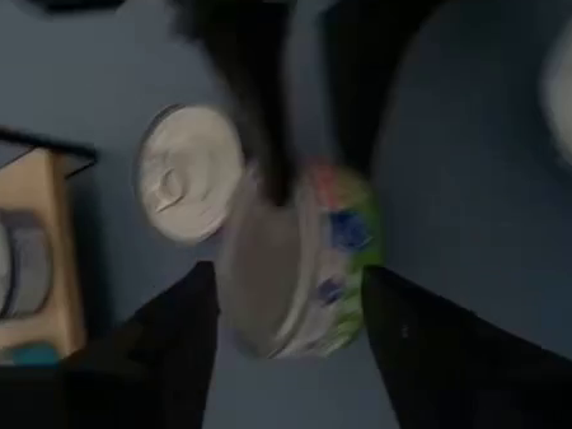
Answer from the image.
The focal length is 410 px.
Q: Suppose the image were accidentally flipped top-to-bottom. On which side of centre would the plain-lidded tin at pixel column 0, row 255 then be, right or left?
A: left
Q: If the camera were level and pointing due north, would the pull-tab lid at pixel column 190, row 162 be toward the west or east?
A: west
